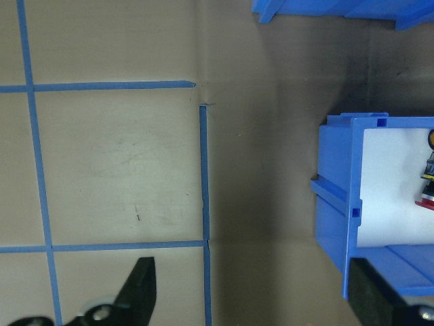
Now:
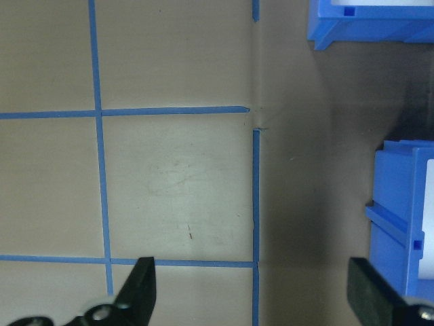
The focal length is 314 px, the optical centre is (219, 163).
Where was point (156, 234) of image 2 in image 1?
[101, 218]
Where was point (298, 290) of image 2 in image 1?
[248, 265]
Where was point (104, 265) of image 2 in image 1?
[45, 254]
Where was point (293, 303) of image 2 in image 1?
[244, 278]
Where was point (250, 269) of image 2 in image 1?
[201, 248]
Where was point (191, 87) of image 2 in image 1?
[133, 60]
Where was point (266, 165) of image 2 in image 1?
[213, 142]
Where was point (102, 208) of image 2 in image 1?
[39, 192]
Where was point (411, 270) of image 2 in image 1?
[350, 237]
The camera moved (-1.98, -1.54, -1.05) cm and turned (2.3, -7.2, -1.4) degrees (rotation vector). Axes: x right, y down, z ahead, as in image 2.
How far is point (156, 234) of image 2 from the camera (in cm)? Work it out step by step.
In image 1: (101, 218)
Lens distortion: small
Corrected for the turn = (101, 218) rotated by (-2.3, 7.2, 1.4) degrees = (142, 226)
Parallax in x = 142 - 156 = -14 px
Pixels from centre = 142 - 219 = -77 px
Depth = (focal length * move right - pixels from centre * move ahead) / parallax = (314 * (-1.98) - (-77) * (-1.05)) / (-14) = (-621.72 - 80.85) / (-14) = -702.57 / (-14) = 50.2 cm
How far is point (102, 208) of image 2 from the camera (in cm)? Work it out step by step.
In image 1: (39, 192)
Lens distortion: small
Corrected for the turn = (39, 192) rotated by (-2.3, 7.2, 1.4) degrees = (87, 199)
Parallax in x = 87 - 102 = -15 px
Pixels from centre = 87 - 219 = -132 px
Depth = (focal length * move right - pixels from centre * move ahead) / parallax = (314 * (-1.98) - (-132) * (-1.05)) / (-15) = (-621.72 - 138.6) / (-15) = -760.32 / (-15) = 50.7 cm
